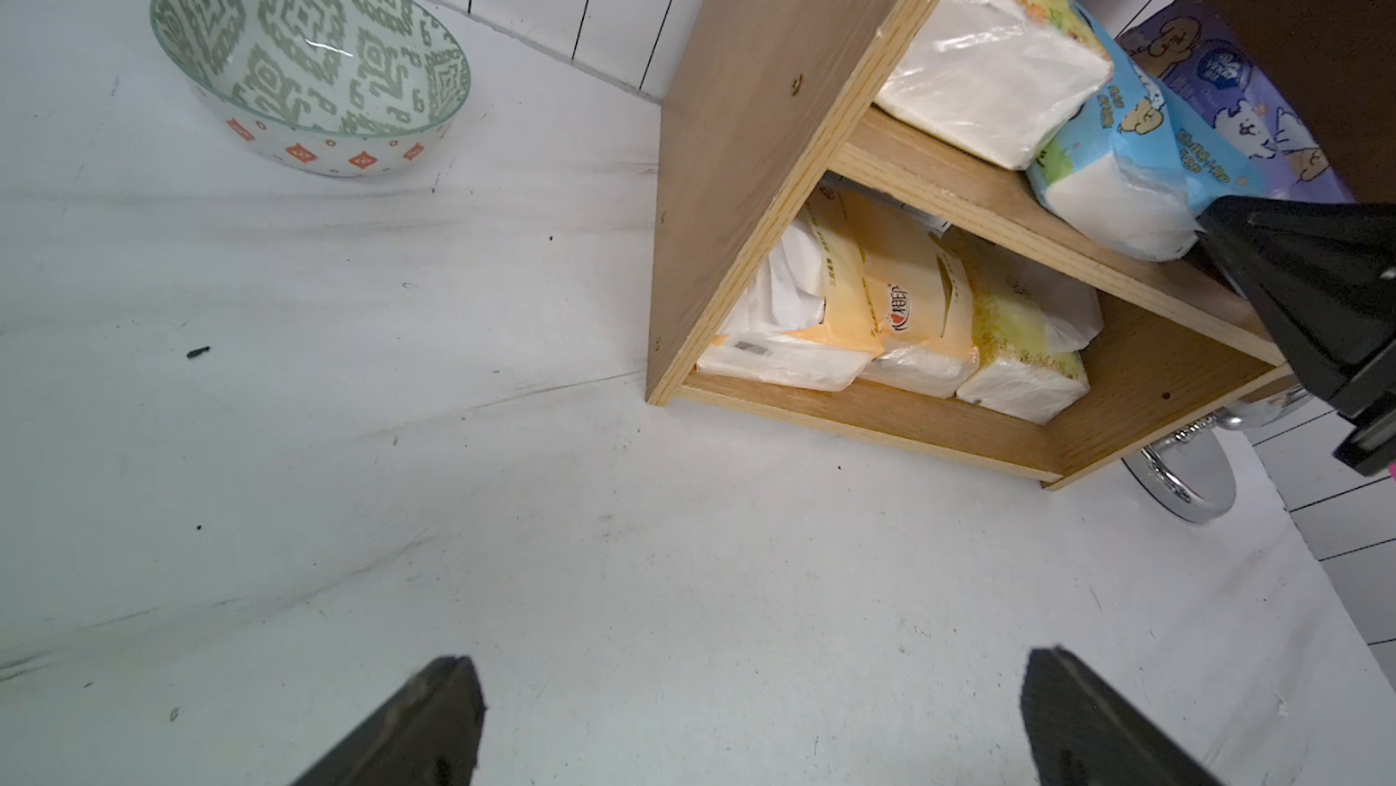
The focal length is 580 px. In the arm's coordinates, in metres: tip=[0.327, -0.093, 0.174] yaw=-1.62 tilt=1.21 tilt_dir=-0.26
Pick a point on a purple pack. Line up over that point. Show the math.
Purple pack: pixel (1185, 50)
Where the gripper would land: (521, 771)
Offset right in the image ~ 0.224 m
Offset up in the image ~ 0.281 m
Image right, in the arm's axes = (cos(yaw), sin(yaw)) = (cos(-1.62), sin(-1.62)) = (-0.049, -0.999)
Image up, in the arm's axes = (-sin(yaw), cos(yaw)) = (0.999, -0.049)
Move = offset right * image right + offset up * image up = 0.224 * (-0.049, -0.999) + 0.281 * (0.999, -0.049) = (0.270, -0.238) m
New position = tip + move = (0.327, -0.093) + (0.270, -0.238) = (0.597, -0.331) m
Distance to move = sqrt(0.270**2 + (-0.238)**2) = 0.360 m
Lined up already (within 0.02 m)? 0.360 >= 0.02, so no
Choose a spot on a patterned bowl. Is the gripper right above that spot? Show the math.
Patterned bowl: pixel (321, 63)
Where the gripper would land: (521, 771)
Offset right in the image ~ -0.171 m
Offset up in the image ~ 0.280 m
Image right, in the arm's axes = (cos(yaw), sin(yaw)) = (cos(-1.62), sin(-1.62)) = (-0.049, -0.999)
Image up, in the arm's axes = (-sin(yaw), cos(yaw)) = (0.999, -0.049)
Move = offset right * image right + offset up * image up = -0.171 * (-0.049, -0.999) + 0.280 * (0.999, -0.049) = (0.288, 0.157) m
New position = tip + move = (0.327, -0.093) + (0.288, 0.157) = (0.615, 0.064) m
Distance to move = sqrt(0.288**2 + 0.157**2) = 0.328 m
Lined up (within 0.02 m)? 0.328 >= 0.02, so no
